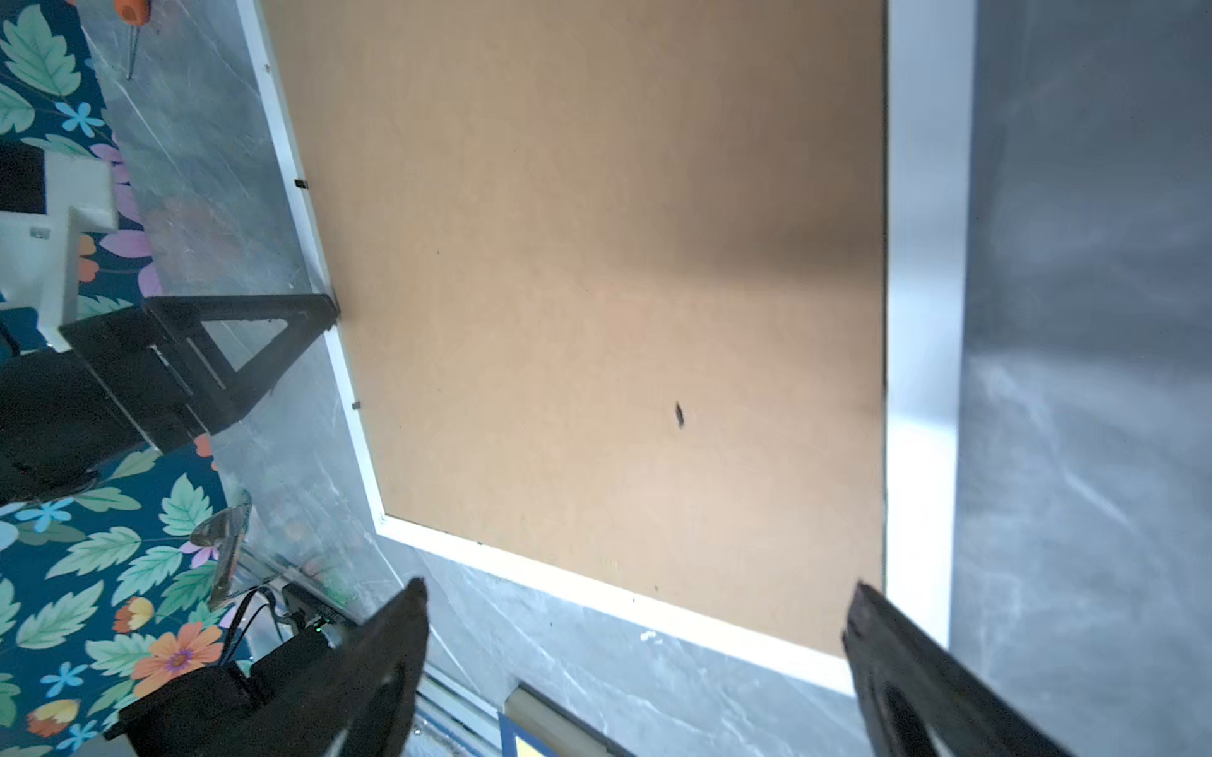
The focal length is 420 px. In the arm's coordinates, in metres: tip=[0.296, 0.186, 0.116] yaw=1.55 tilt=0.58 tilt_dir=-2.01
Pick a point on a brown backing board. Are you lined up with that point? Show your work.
Brown backing board: pixel (595, 182)
Spot straight below the gripper: (744, 451)
Gap right in the picture ≈ -0.064 m
Gap up in the picture ≈ 0.098 m
Picture right, in the arm's axes = (cos(yaw), sin(yaw)) = (cos(1.55), sin(1.55)) = (0.021, 1.000)
Picture up, in the arm's axes = (-sin(yaw), cos(yaw)) = (-1.000, 0.021)
Move = gap right * picture right + gap up * picture up = -0.064 * (0.021, 1.000) + 0.098 * (-1.000, 0.021) = (-0.099, -0.062) m
Goal = tip + move = (0.296, 0.186) + (-0.099, -0.062) = (0.197, 0.124) m
Length of the move = sqrt((-0.099)^2 + (-0.062)^2) = 0.117 m
Lined up (within 0.02 m)? 0.117 >= 0.02, so no
